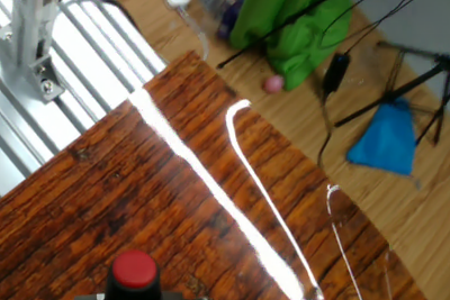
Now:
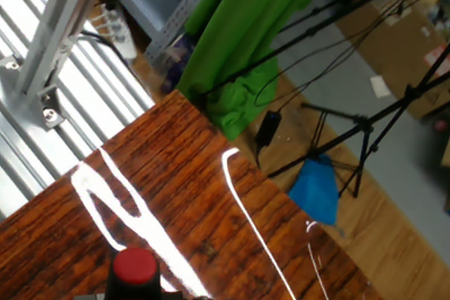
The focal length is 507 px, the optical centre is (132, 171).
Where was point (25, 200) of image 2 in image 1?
[22, 178]
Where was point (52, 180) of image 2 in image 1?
[51, 156]
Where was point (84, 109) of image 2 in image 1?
[86, 77]
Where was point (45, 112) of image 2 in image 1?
[43, 85]
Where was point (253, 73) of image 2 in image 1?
[322, 10]
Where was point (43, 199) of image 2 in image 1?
[40, 176]
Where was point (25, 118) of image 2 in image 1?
[23, 92]
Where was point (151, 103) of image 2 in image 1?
[161, 66]
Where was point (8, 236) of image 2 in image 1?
[4, 215]
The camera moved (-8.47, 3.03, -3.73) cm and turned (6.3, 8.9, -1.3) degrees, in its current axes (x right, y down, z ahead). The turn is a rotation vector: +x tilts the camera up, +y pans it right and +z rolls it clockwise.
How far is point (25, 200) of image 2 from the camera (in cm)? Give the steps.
Same point in image 1: (22, 178)
Lens distortion: small
Without the rotation = (22, 178) rotated by (-6.3, -8.9, 1.3) degrees = (-66, 232)
Shift in x = -66 - 25 = -91 px
Pixels from centre = -66 - 132 = -198 px
Depth = (focal length * move right - pixels from centre * move ahead) / shift = (507 * (-8.47) - (-198) * (-3.73)) / (-91) = (-4294.29 - 738.54) / (-91) = -5032.83 / (-91) = 55.3 cm
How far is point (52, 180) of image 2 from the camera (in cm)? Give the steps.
Same point in image 1: (51, 156)
Lens distortion: small
Without the rotation = (51, 156) rotated by (-6.3, -8.9, 1.3) degrees = (-33, 210)
Shift in x = -33 - 52 = -85 px
Pixels from centre = -33 - 132 = -165 px
Depth = (focal length * move right - pixels from centre * move ahead) / shift = (507 * (-8.47) - (-165) * (-3.73)) / (-85) = (-4294.29 - 615.45) / (-85) = -4909.74 / (-85) = 57.8 cm
